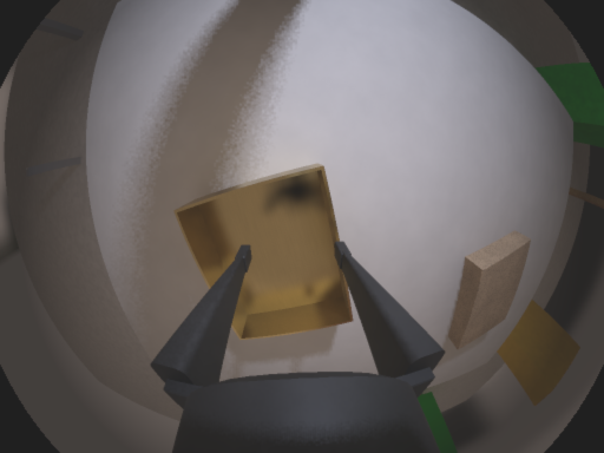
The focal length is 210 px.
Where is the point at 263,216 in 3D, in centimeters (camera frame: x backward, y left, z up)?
(-23.3, 4.4, 1.1)

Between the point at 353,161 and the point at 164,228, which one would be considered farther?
the point at 164,228

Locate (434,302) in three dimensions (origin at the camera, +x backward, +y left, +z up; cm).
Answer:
(-29.8, -23.6, -13.6)

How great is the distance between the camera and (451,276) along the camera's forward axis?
0.280 meters

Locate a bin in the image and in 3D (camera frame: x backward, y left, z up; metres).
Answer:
[281,251], at (-0.249, 0.025, -0.031)

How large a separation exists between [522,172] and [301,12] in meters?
0.445

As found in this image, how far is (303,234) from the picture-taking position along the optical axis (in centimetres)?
24.2

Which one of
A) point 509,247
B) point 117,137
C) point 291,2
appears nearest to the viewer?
point 291,2

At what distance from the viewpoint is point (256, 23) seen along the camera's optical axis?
154mm

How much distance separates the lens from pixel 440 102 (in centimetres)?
18.9

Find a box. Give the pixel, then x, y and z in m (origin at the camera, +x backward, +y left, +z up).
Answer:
(488, 287), at (-0.237, -0.317, -0.103)

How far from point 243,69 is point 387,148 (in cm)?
18.8

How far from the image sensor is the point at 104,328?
4.080 ft

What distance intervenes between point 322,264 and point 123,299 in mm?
396

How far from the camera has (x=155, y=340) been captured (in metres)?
0.324

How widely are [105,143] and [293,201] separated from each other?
0.301m

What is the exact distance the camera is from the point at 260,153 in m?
0.212

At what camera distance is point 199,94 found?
184 millimetres
